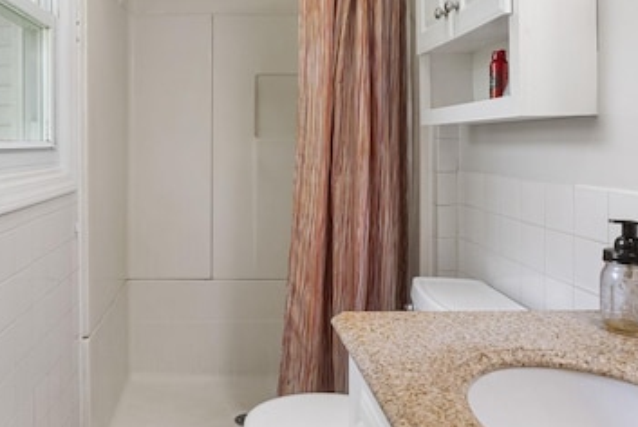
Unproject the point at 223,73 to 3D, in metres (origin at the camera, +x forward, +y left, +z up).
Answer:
(2.42, 0.46, 0.66)

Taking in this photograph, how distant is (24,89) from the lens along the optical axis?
53.2 inches

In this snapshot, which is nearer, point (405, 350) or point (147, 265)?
point (405, 350)

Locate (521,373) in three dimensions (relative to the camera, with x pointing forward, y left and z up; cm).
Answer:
(83, -28, -22)

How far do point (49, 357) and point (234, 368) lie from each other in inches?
49.1

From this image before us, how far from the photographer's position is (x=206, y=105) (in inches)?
95.7

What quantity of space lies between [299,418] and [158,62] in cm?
166

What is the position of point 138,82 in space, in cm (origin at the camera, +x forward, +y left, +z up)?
(237, 86, 62)

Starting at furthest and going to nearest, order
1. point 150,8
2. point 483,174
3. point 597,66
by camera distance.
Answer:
1. point 150,8
2. point 483,174
3. point 597,66

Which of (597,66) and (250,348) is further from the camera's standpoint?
(250,348)

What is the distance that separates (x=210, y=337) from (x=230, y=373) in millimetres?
191

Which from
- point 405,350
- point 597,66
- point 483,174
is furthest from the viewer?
point 483,174

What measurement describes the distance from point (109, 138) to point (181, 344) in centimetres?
107

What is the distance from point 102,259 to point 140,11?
1181mm

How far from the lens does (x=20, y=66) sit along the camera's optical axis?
1.32m

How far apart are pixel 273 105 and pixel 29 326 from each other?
1.54 metres

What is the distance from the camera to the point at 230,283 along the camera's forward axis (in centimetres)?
254

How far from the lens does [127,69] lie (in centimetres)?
231

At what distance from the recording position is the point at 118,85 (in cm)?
213

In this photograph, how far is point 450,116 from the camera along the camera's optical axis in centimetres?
152

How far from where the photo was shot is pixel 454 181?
1.86 meters

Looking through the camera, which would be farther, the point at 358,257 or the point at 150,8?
the point at 150,8

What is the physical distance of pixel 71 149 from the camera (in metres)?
1.56
